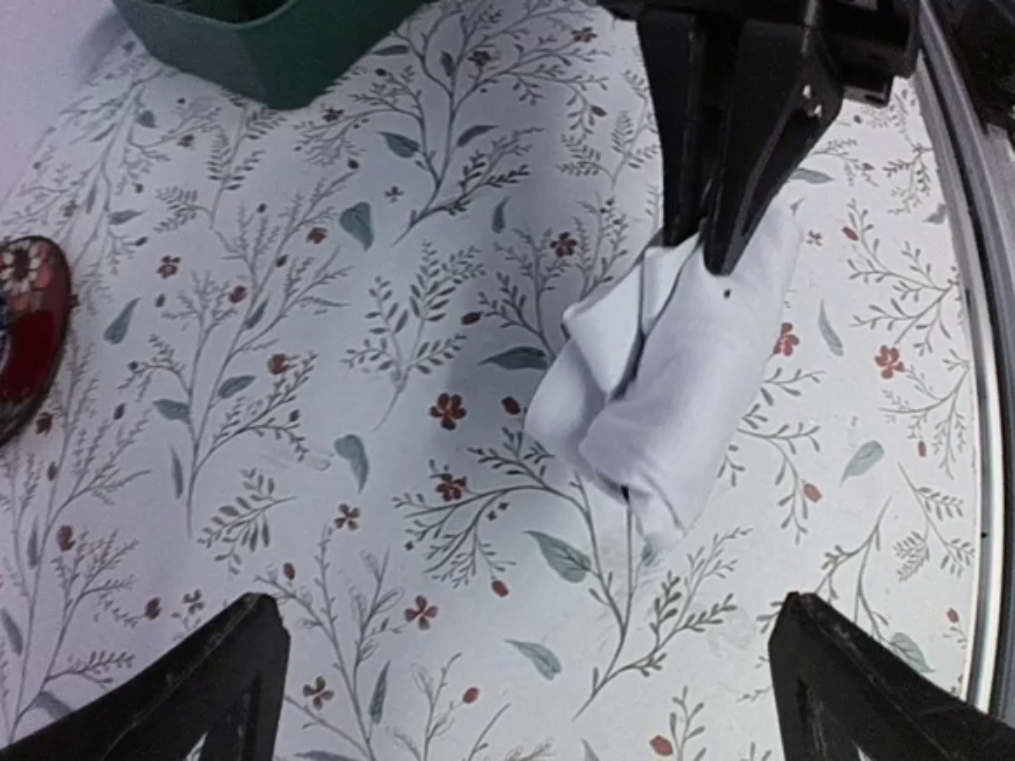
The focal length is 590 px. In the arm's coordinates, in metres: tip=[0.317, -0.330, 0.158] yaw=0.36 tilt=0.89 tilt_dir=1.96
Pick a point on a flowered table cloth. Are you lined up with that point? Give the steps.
Flowered table cloth: at (326, 289)
Where the gripper would land if it went straight down: (544, 612)
Offset right in the picture ~ -0.113 m
Offset up in the picture ~ 0.157 m
Picture right, in the arm's axes = (cos(yaw), sin(yaw)) = (cos(0.36), sin(0.36)) = (0.936, 0.352)
Picture up, in the arm's axes = (-sin(yaw), cos(yaw)) = (-0.352, 0.936)
Move = offset right * picture right + offset up * picture up = -0.113 * (0.936, 0.352) + 0.157 * (-0.352, 0.936) = (-0.161, 0.107) m
New position = tip + move = (0.317, -0.330) + (-0.161, 0.107) = (0.156, -0.223) m
Length of the move = sqrt((-0.161)**2 + 0.107**2) = 0.193 m
Lined up (within 0.02 m)? 0.193 >= 0.02, so no
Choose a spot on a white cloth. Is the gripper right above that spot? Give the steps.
White cloth: at (639, 404)
Where the gripper would land if it went straight down: (544, 612)
Offset right in the picture ~ 0.029 m
Offset up in the picture ~ 0.060 m
Picture right, in the arm's axes = (cos(yaw), sin(yaw)) = (cos(0.36), sin(0.36)) = (0.936, 0.352)
Picture up, in the arm's axes = (-sin(yaw), cos(yaw)) = (-0.352, 0.936)
Move = offset right * picture right + offset up * picture up = 0.029 * (0.936, 0.352) + 0.060 * (-0.352, 0.936) = (0.006, 0.066) m
New position = tip + move = (0.317, -0.330) + (0.006, 0.066) = (0.323, -0.264) m
Length of the move = sqrt(0.006**2 + 0.066**2) = 0.066 m
Lined up (within 0.02 m)? 0.066 >= 0.02, so no
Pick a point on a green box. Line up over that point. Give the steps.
Green box: at (298, 20)
Where the gripper would land if it went straight down: (544, 612)
Offset right in the picture ~ -0.141 m
Offset up in the picture ~ 0.305 m
Picture right, in the arm's axes = (cos(yaw), sin(yaw)) = (cos(0.36), sin(0.36)) = (0.936, 0.352)
Picture up, in the arm's axes = (-sin(yaw), cos(yaw)) = (-0.352, 0.936)
Move = offset right * picture right + offset up * picture up = -0.141 * (0.936, 0.352) + 0.305 * (-0.352, 0.936) = (-0.239, 0.236) m
New position = tip + move = (0.317, -0.330) + (-0.239, 0.236) = (0.078, -0.094) m
Length of the move = sqrt((-0.239)**2 + 0.236**2) = 0.336 m
Lined up already (within 0.02 m)? 0.336 >= 0.02, so no
